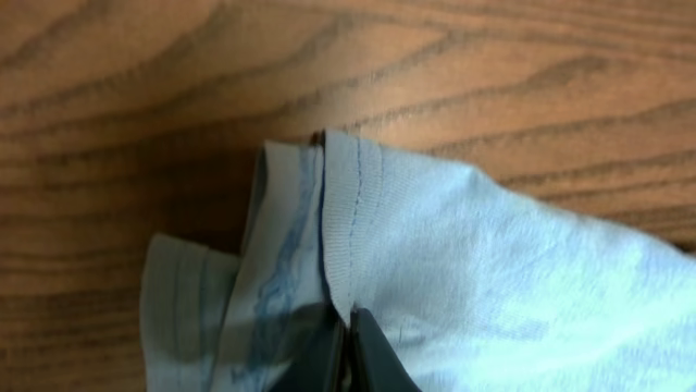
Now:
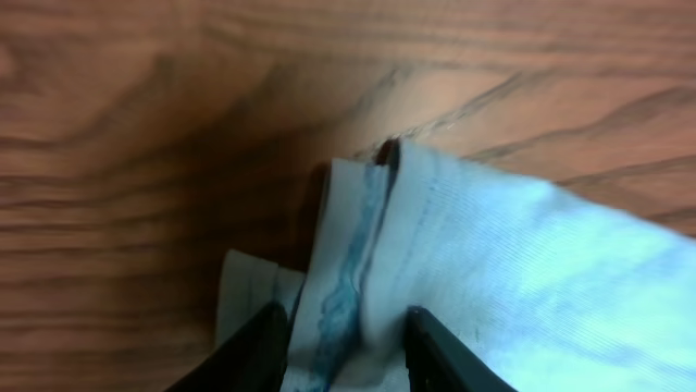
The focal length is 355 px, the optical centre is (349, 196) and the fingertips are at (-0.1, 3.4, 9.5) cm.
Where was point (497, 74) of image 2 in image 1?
[434, 31]
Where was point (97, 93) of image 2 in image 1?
[28, 20]
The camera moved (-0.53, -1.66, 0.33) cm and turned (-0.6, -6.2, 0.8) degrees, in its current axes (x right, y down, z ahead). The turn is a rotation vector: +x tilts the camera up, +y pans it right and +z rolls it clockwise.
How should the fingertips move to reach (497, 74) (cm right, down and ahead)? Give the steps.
Same point in image 1: (434, 31)
Lens distortion: small
Without the rotation = (434, 31) rotated by (0.6, 6.2, -0.8) degrees = (474, 20)
Shift in y = 20 - 74 = -54 px
Pixels from centre = 20 - 196 = -176 px
Depth = (focal length * move down - pixels from centre * move ahead) / shift = (355 * (-1.66) - (-176) * 0.33) / (-54) = (-589.3 - (-58.08)) / (-54) = -531.22 / (-54) = 9.8 cm
Right of the camera = (x - centre x) * depth / focal length = (497 - 349) * 9.8 / 355 = 4.1 cm
Down from the camera = (y - centre y) * depth / focal length = (74 - 196) * 9.8 / 355 = -3.4 cm
From the fingertips = (right, down, depth) - fingertips = (4.1, -3.4, 9.8) - (-0.1, 3.4, 9.5) = (4.2, -6.8, 0.3) cm
Between the fingers? no
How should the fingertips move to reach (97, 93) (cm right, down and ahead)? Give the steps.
Same point in image 1: (28, 20)
Lens distortion: small
Without the rotation = (28, 20) rotated by (0.6, 6.2, -0.8) degrees = (88, 34)
Shift in y = 34 - 93 = -59 px
Pixels from centre = 34 - 196 = -162 px
Depth = (focal length * move down - pixels from centre * move ahead) / shift = (355 * (-1.66) - (-162) * 0.33) / (-59) = (-589.3 - (-53.46)) / (-59) = -535.84 / (-59) = 9.1 cm
Right of the camera = (x - centre x) * depth / focal length = (97 - 349) * 9.1 / 355 = -6.5 cm
Down from the camera = (y - centre y) * depth / focal length = (93 - 196) * 9.1 / 355 = -2.6 cm
From the fingertips = (right, down, depth) - fingertips = (-6.5, -2.6, 9.1) - (-0.1, 3.4, 9.5) = (-6.4, -6.0, -0.4) cm
Between the fingers? no
